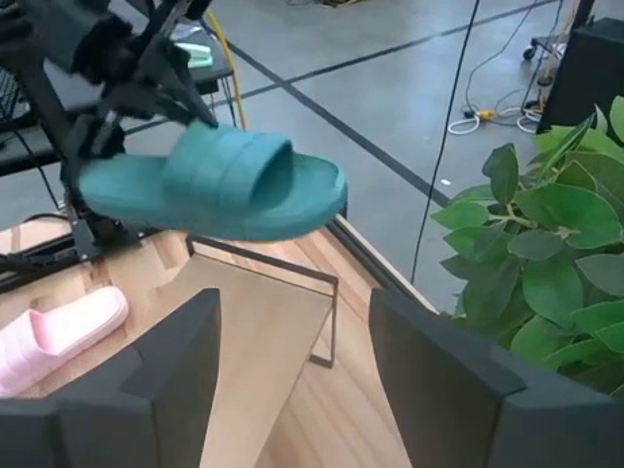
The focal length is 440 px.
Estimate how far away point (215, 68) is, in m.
1.066
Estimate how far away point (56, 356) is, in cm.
63.3
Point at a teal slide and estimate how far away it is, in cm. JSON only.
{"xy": [231, 190], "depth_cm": 31.4}
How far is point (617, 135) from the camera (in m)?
0.322
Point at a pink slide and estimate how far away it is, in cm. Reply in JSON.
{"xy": [45, 338], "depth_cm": 64.5}
